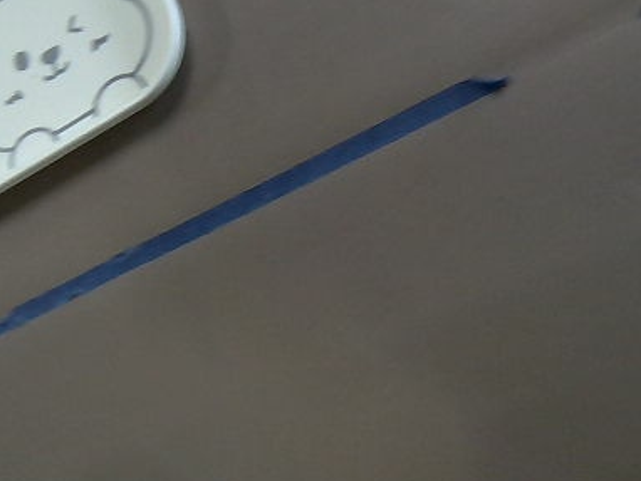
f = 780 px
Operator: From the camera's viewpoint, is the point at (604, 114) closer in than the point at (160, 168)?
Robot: Yep
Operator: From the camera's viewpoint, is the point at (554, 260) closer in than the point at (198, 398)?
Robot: Yep
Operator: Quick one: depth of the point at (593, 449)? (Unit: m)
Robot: 0.295 metres
